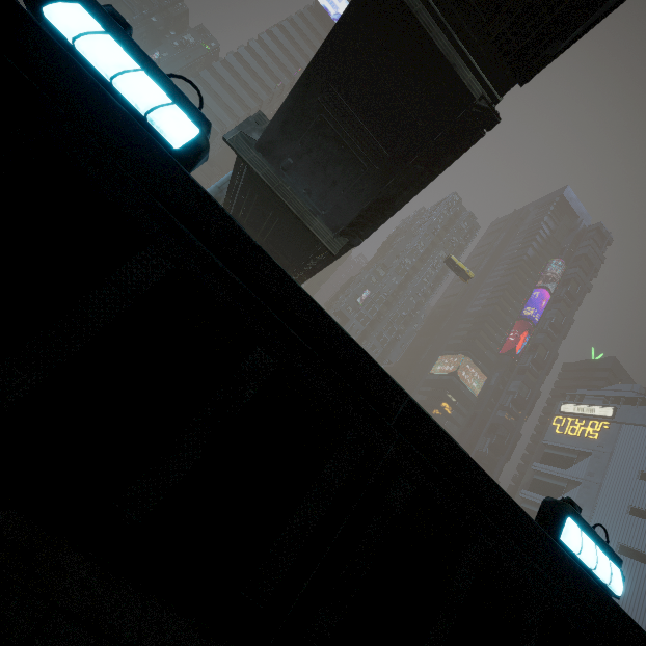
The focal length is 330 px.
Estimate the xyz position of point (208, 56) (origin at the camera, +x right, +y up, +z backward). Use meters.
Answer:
(-21.17, 49.10, -61.57)

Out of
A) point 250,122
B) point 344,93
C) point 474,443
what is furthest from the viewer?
point 474,443

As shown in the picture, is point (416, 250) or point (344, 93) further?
point (416, 250)

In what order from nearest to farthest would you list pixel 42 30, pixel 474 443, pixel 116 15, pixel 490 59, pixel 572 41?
pixel 42 30 → pixel 116 15 → pixel 572 41 → pixel 490 59 → pixel 474 443

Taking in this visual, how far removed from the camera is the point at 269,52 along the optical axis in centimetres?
6068

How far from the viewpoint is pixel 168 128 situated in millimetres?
2277

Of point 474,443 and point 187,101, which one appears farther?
point 474,443

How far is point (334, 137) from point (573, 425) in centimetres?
7811

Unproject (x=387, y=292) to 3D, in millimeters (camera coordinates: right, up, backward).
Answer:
(13853, 6553, -71220)

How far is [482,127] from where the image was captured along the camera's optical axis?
9.87 m

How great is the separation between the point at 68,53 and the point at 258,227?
45.2ft

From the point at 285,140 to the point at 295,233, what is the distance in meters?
3.52

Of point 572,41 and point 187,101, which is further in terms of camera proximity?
point 572,41

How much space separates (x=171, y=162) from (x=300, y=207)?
10.4 meters

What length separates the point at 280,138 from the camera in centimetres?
1138

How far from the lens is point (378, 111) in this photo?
33.3 feet

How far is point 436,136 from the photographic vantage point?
10.0 metres

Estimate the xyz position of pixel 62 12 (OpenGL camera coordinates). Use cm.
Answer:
(-165, 196, -211)

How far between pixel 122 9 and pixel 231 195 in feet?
221

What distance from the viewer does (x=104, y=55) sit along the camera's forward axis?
85.7 inches

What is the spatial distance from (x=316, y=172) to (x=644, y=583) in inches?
2601

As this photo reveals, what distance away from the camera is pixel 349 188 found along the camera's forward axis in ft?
38.0

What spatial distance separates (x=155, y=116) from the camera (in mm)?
2252
